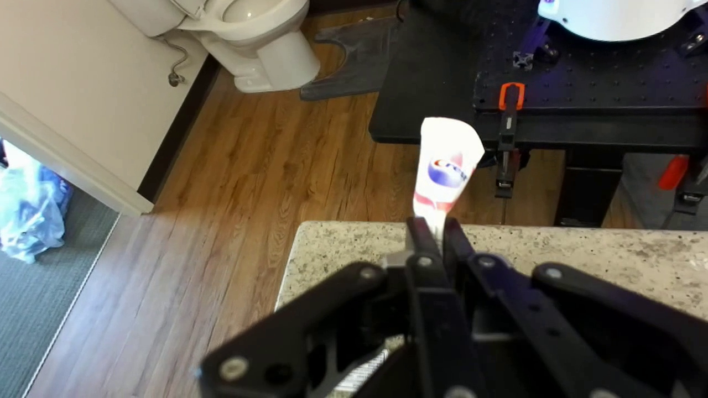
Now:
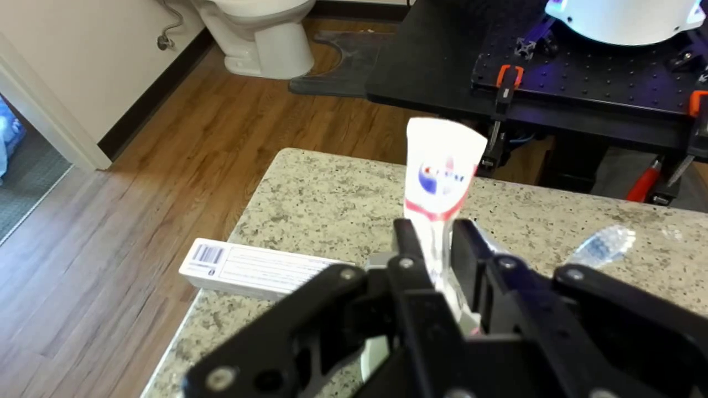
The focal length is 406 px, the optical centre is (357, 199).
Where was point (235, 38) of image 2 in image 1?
[239, 58]
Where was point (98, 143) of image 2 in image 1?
[137, 190]
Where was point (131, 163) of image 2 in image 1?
[171, 202]
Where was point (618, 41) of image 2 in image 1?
[620, 37]
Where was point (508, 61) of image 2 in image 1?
[508, 77]
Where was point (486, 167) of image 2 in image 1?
[505, 189]
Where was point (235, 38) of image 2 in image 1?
[239, 59]
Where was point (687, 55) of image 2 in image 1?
[699, 37]
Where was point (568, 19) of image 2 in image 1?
[564, 20]
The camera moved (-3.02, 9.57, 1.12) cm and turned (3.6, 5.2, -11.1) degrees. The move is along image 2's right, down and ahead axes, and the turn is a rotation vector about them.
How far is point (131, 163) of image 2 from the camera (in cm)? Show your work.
Match in image 1: (171, 202)
Lens distortion: small
With the camera's turn undone = (171, 202) rotated by (-3.6, -5.2, 11.1) degrees = (125, 187)
Shift in y = 187 - 163 = 24 px
Pixels from centre = 187 - 199 = -12 px
Depth = (focal length · move down - pixels from centre · move ahead) / shift = (406 · 9.57 - (-12) · 1.12) / 24 = (3885.42 - (-13.44)) / 24 = 3898.86 / 24 = 162.5 cm
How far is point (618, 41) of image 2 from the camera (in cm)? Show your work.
Match in image 1: (620, 37)
Lens distortion: small
With the camera's turn undone = (620, 37) rotated by (-3.6, -5.2, 11.1) degrees = (588, 119)
Shift in y = 119 - 41 = 78 px
Pixels from centre = 119 - 199 = -80 px
Depth = (focal length · move down - pixels from centre · move ahead) / shift = (406 · 9.57 - (-80) · 1.12) / 78 = (3885.42 - (-89.6)) / 78 = 3975.02 / 78 = 51.0 cm
